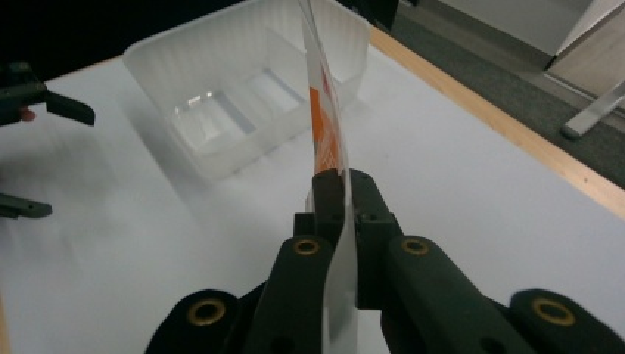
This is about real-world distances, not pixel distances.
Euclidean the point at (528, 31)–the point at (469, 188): 1.539 m
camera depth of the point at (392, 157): 0.358 m
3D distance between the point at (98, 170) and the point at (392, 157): 0.323 m
